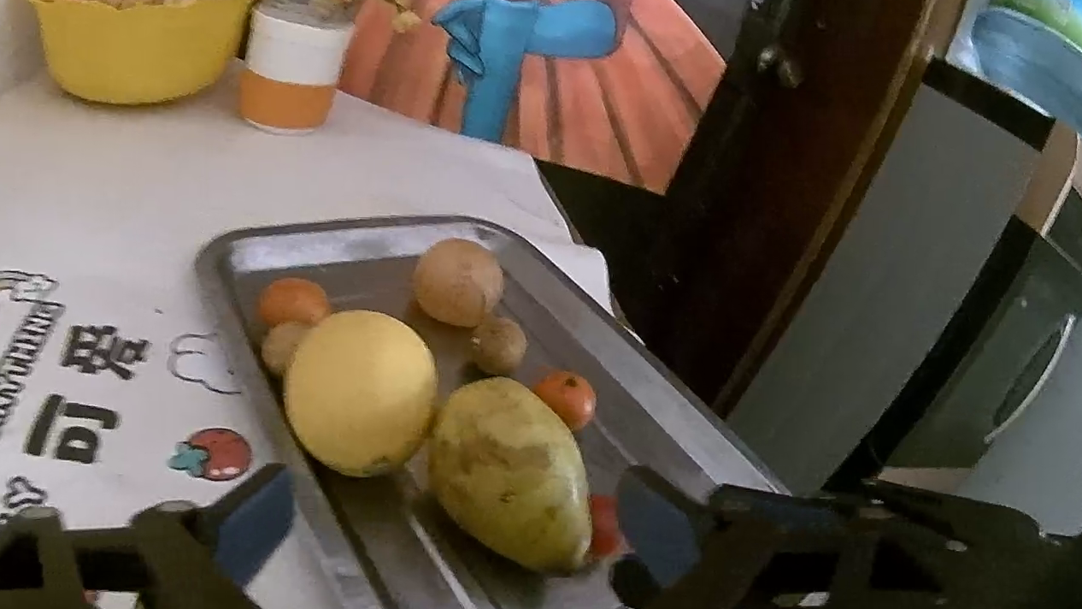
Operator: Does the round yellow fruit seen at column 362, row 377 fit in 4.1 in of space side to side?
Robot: Yes
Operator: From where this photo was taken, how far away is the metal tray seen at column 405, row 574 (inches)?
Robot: Depth: 7.9 in.
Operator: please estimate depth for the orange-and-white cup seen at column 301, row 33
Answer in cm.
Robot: Depth: 43.2 cm.
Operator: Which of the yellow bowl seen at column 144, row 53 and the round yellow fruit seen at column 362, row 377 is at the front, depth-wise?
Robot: The round yellow fruit, by the look of it.
